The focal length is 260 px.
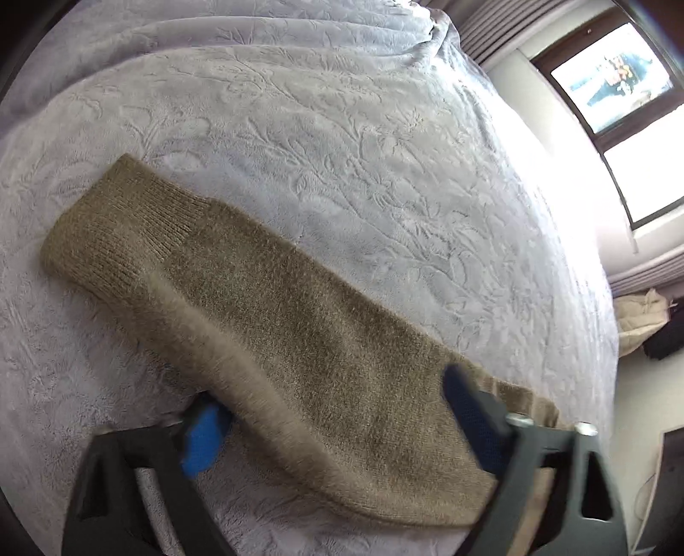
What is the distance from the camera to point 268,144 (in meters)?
0.15

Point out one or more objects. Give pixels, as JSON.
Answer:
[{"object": "window", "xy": [620, 77]}, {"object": "embossed bedspread", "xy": [342, 128]}, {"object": "ribbed cuff", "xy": [116, 227]}]
